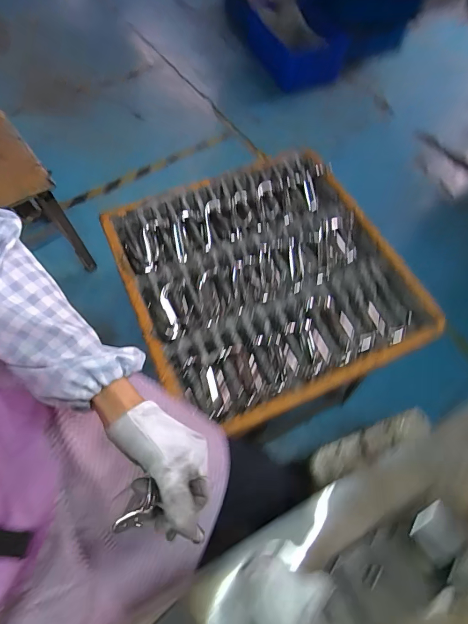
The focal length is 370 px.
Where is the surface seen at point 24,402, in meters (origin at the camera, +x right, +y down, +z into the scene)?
(-0.235, 0.101, 0.415)

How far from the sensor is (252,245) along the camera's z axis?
829 mm

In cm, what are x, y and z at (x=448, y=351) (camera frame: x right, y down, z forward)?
(76.6, 14.3, 132.2)

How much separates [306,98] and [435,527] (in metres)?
2.14

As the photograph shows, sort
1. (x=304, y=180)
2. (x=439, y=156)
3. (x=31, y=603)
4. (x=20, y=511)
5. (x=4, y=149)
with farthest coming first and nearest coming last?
(x=439, y=156), (x=4, y=149), (x=304, y=180), (x=31, y=603), (x=20, y=511)

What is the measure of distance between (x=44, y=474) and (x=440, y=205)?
201.7 cm

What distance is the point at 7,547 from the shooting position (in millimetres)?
326

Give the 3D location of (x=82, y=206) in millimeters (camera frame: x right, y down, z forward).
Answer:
(-701, -490, 1714)

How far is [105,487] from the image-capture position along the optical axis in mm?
423

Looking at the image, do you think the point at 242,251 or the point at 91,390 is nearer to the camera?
the point at 91,390

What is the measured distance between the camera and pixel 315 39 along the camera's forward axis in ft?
7.21

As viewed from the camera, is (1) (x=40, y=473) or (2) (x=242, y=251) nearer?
(1) (x=40, y=473)

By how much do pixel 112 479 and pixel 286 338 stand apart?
41.1cm

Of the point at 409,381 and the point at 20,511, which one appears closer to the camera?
the point at 20,511

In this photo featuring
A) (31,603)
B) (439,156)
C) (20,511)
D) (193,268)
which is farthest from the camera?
(439,156)

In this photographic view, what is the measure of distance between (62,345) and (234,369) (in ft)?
1.34

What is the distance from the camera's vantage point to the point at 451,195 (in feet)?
6.07

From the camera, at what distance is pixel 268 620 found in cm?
28.0

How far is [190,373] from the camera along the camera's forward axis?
0.69 metres

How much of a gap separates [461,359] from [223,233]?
100.2 centimetres

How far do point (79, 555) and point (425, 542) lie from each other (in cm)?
36.4

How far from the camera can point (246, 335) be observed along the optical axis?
2.360ft

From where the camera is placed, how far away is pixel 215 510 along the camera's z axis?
1.603ft
